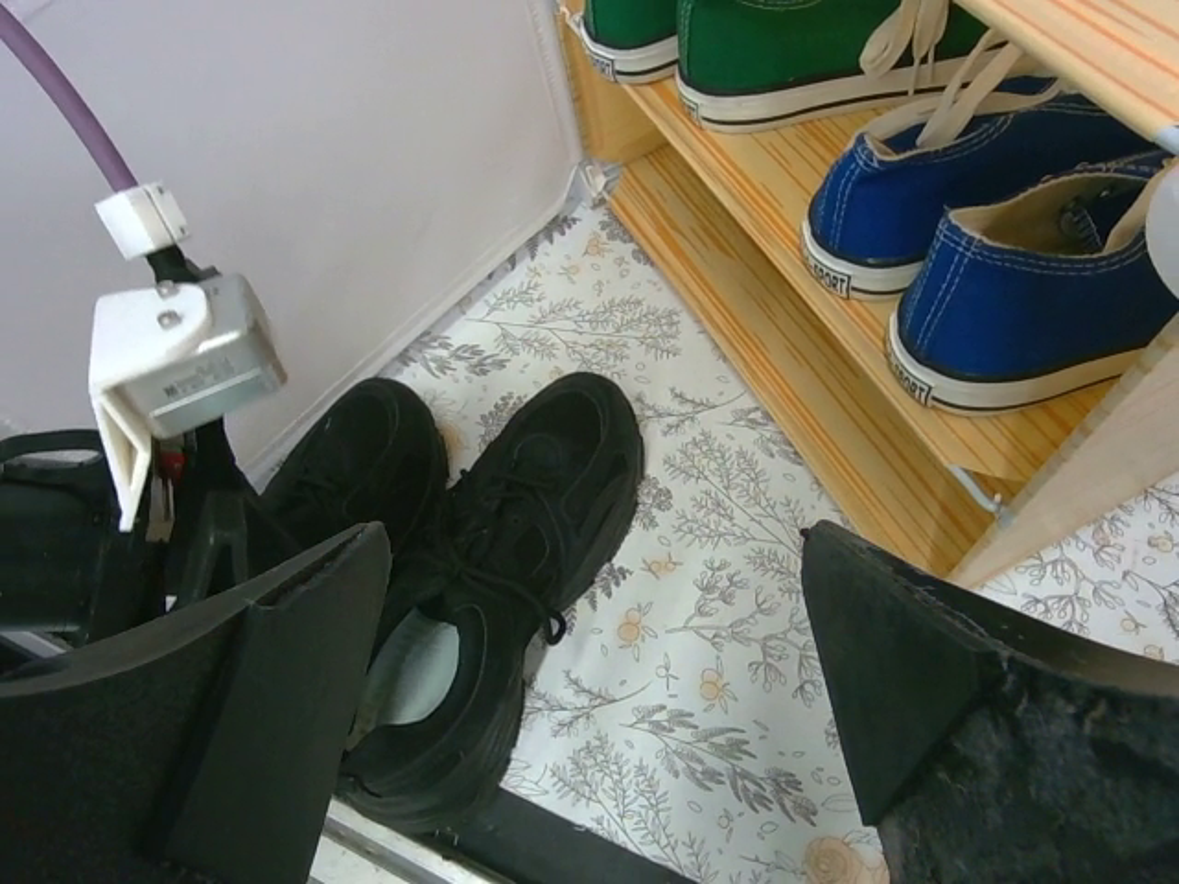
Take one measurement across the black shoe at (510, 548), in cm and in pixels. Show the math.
True span: about 27.2 cm
Edge pixels: (374, 818), (598, 376)
Span in pixels = sqrt((598 - 374)^2 + (818 - 376)^2) = 496 px
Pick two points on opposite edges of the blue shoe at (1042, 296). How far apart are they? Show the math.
True span: about 7.7 cm
Edge pixels: (1010, 200), (1073, 389)
Span in pixels = sqrt((1073 - 1010)^2 + (389 - 200)^2) = 199 px
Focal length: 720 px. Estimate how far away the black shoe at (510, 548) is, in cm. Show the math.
Distance from the camera = focal length * true span / span in pixels = 720 * 27.2 / 496 = 39.5 cm
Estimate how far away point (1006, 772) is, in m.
0.07
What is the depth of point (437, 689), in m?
0.39
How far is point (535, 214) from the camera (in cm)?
55.6
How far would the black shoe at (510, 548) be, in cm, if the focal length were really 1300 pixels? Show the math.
Distance from the camera = focal length * true span / span in pixels = 1300 * 27.2 / 496 = 71.3 cm
